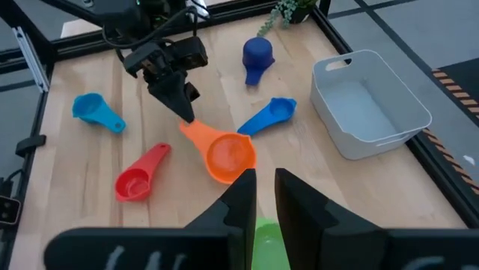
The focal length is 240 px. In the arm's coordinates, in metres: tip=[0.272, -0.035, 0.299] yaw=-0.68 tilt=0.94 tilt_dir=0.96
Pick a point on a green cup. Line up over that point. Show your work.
Green cup: pixel (270, 257)
Spot straight below the gripper: (266, 260)
Gap right in the image ≈ 0.007 m
Gap up in the image ≈ 0.003 m
Image right, in the arm's axes = (cos(yaw), sin(yaw)) = (cos(-0.68), sin(-0.68)) = (0.778, -0.629)
Image up, in the arm's axes = (-sin(yaw), cos(yaw)) = (0.629, 0.778)
Move = gap right · image right + gap up · image up = 0.007 · (0.778, -0.629) + 0.003 · (0.629, 0.778) = (0.007, -0.002) m
New position = tip + move = (0.272, -0.035) + (0.007, -0.002) = (0.279, -0.037) m
Length of the move = √(0.007² + (-0.002)²) = 0.007 m
Already lined up (within 0.02 m)? 0.007 < 0.02, so yes
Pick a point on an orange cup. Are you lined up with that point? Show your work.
Orange cup: pixel (225, 147)
Spot straight below the gripper: (266, 260)
Gap right in the image ≈ -0.057 m
Gap up in the image ≈ 0.161 m
Image right, in the arm's axes = (cos(yaw), sin(yaw)) = (cos(-0.68), sin(-0.68)) = (0.778, -0.629)
Image up, in the arm's axes = (-sin(yaw), cos(yaw)) = (0.629, 0.778)
Move = gap right · image right + gap up · image up = -0.057 · (0.778, -0.629) + 0.161 · (0.629, 0.778) = (0.057, 0.161) m
New position = tip + move = (0.272, -0.035) + (0.057, 0.161) = (0.329, 0.126) m
Length of the move = √(0.057² + 0.161²) = 0.171 m
Lined up (within 0.02 m)? 0.171 ≥ 0.02, so no
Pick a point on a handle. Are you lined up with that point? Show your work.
Handle: pixel (405, 137)
Spot straight below the gripper: (266, 260)
Gap right in the image ≈ 0.239 m
Gap up in the image ≈ 0.171 m
Image right, in the arm's axes = (cos(yaw), sin(yaw)) = (cos(-0.68), sin(-0.68)) = (0.778, -0.629)
Image up, in the arm's axes = (-sin(yaw), cos(yaw)) = (0.629, 0.778)
Move = gap right · image right + gap up · image up = 0.239 · (0.778, -0.629) + 0.171 · (0.629, 0.778) = (0.294, -0.017) m
New position = tip + move = (0.272, -0.035) + (0.294, -0.017) = (0.566, -0.052) m
Length of the move = √(0.294² + (-0.017)²) = 0.294 m
Lined up (within 0.02 m)? 0.294 ≥ 0.02, so no
